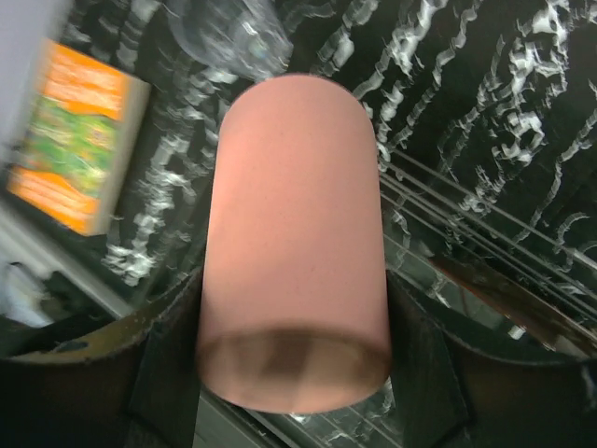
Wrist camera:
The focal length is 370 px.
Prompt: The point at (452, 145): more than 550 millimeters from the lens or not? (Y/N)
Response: N.

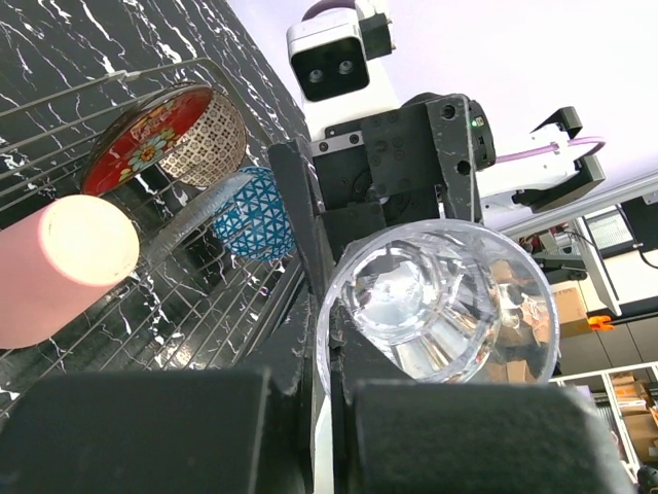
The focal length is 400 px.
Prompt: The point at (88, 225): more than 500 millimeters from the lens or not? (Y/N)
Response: N.

